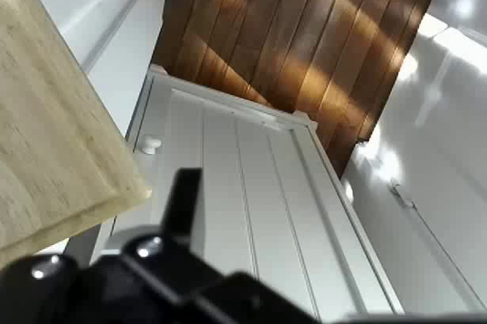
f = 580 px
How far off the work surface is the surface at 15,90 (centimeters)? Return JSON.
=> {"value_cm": 0.0}
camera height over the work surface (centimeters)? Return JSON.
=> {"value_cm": 34.1}
